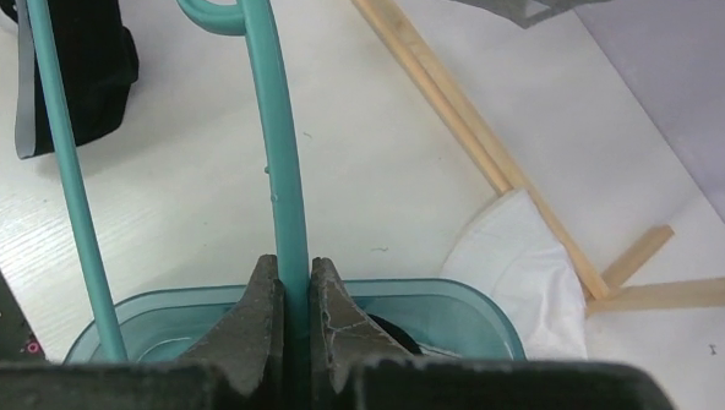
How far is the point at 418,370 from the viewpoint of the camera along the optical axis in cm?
3.5

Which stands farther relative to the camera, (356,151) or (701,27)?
(701,27)

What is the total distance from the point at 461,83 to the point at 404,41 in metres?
0.083

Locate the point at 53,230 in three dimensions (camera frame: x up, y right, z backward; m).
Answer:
(-0.023, -0.275, -0.443)

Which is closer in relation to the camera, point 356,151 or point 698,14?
point 356,151

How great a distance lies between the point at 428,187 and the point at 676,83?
323 mm

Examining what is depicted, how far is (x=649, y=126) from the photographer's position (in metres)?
0.680

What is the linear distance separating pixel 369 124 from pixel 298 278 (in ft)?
1.501

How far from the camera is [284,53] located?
0.554 m

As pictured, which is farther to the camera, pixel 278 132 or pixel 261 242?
pixel 261 242

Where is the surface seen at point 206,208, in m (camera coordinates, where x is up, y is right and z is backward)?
(-0.003, -0.148, -0.489)

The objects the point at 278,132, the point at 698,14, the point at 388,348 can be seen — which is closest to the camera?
the point at 388,348

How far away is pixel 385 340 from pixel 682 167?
70.6 cm

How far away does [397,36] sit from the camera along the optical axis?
58.4 cm

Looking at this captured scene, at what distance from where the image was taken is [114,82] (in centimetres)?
41.1

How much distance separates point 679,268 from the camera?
2.099 feet

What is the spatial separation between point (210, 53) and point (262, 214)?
0.177 metres

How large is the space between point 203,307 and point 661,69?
579mm

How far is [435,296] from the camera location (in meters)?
0.452

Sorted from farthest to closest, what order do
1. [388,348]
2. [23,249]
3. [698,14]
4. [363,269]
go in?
[698,14], [363,269], [23,249], [388,348]

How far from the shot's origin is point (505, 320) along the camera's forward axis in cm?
45.8

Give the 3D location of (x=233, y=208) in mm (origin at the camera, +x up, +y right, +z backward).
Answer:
(-3, -124, -497)

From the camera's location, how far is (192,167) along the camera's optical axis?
1.624ft
